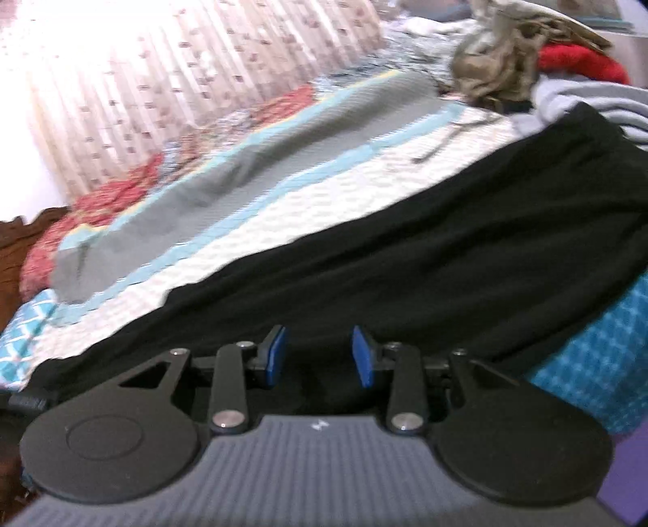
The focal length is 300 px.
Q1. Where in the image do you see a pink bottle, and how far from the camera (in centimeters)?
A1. This image doesn't seem to have a pink bottle in it.

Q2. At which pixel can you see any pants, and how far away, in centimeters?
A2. (446, 251), 18 centimeters

